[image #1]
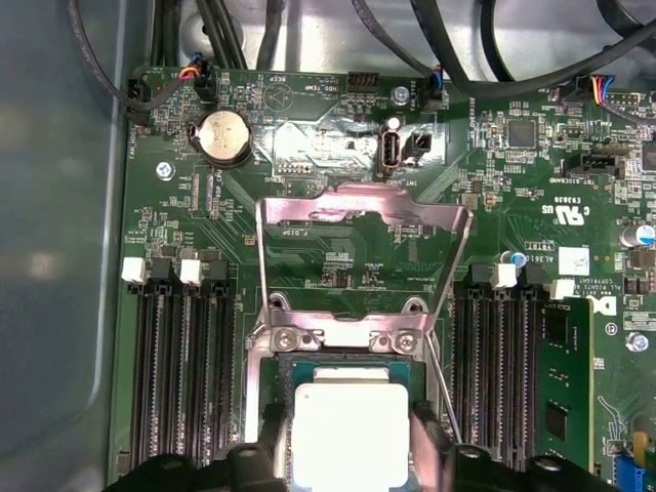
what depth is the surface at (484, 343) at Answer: About 161 millimeters.
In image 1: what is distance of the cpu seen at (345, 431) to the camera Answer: Maybe 148 millimeters.
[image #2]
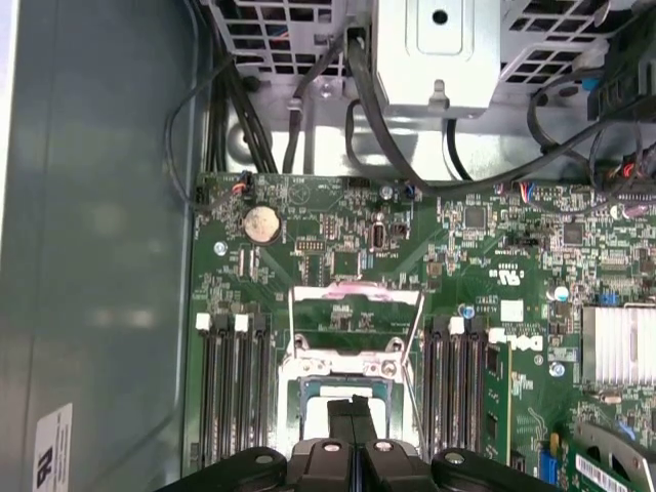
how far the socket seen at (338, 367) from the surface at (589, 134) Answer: Approximately 186 millimeters.
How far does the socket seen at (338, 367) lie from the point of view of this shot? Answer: Roughly 225 millimeters from the viewpoint.
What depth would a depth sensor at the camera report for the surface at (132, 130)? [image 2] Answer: Close to 163 millimeters.
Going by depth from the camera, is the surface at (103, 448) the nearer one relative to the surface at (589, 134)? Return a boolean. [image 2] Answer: True
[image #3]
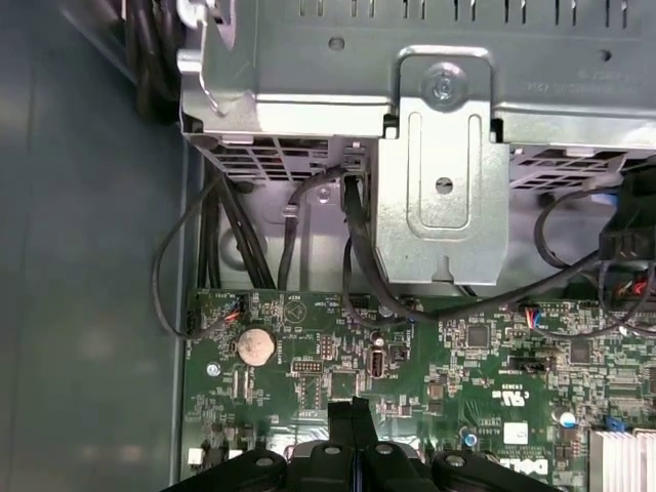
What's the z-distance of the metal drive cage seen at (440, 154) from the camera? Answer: Around 148 millimeters.
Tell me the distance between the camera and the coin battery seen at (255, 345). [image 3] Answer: Somewhere near 219 millimeters.
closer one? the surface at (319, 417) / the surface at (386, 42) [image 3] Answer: It's the surface at (386, 42).
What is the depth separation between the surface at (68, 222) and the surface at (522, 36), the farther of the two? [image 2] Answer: Close to 75 millimeters.
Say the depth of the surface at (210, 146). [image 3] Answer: That's 163 millimeters.
